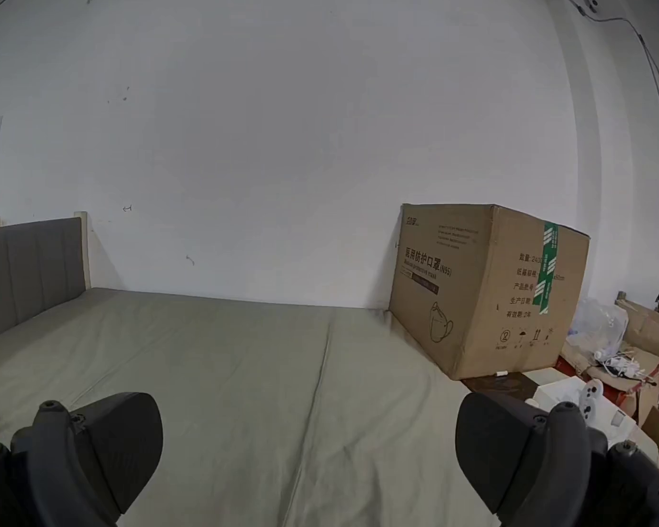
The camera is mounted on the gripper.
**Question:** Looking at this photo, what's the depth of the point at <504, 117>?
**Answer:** 1168 mm

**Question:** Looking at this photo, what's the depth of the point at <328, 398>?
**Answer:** 565 mm

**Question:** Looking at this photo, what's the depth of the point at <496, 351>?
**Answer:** 688 mm

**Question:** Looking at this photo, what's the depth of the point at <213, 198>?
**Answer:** 1057 mm

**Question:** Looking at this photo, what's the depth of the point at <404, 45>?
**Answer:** 1025 mm

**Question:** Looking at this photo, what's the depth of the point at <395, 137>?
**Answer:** 1122 mm

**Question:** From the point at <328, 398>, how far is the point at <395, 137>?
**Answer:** 1079 mm

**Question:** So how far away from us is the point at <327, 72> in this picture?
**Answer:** 1017 mm

